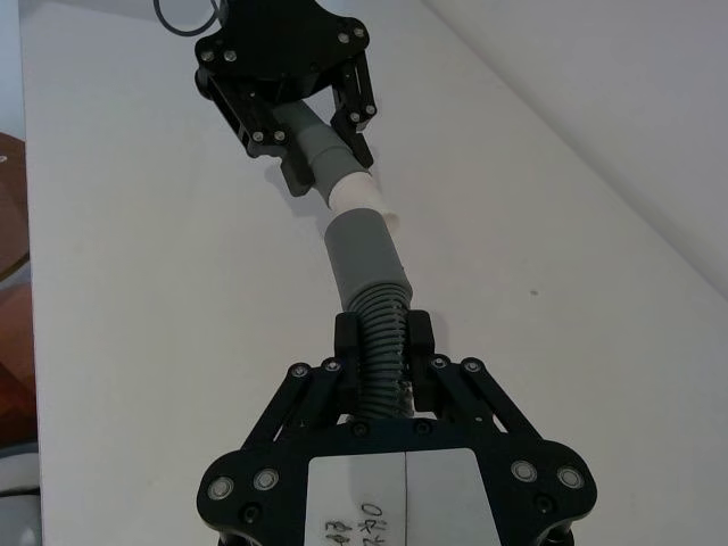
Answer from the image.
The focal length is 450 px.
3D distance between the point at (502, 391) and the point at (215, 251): 23.0 cm.
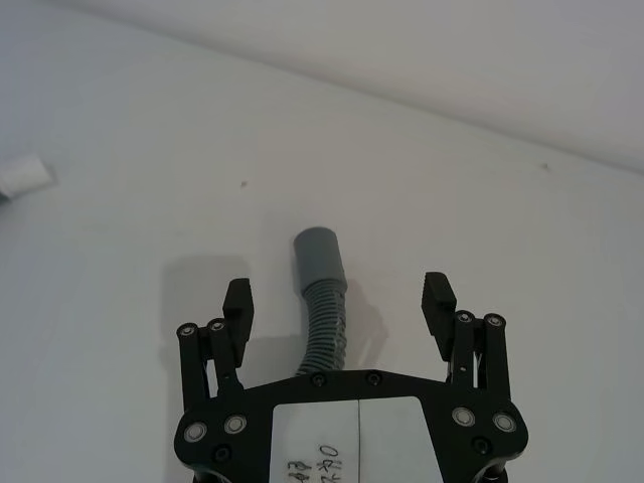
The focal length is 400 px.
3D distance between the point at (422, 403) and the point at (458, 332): 4.3 cm.
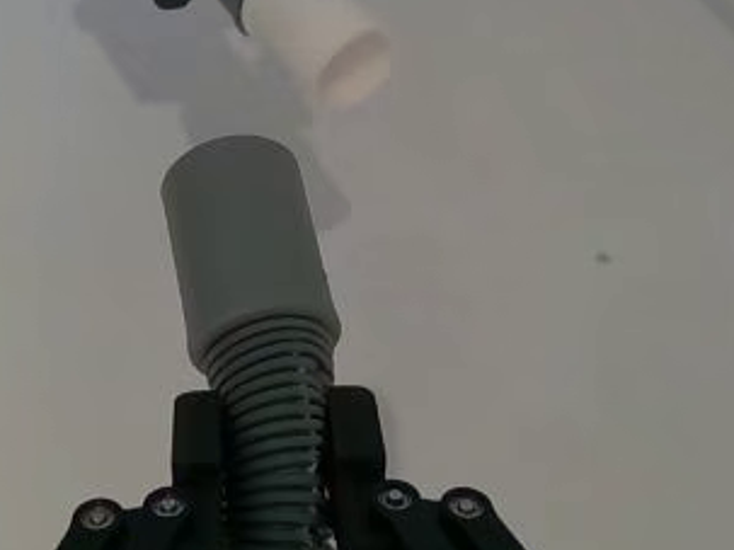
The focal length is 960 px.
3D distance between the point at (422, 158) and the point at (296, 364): 20.7 cm.
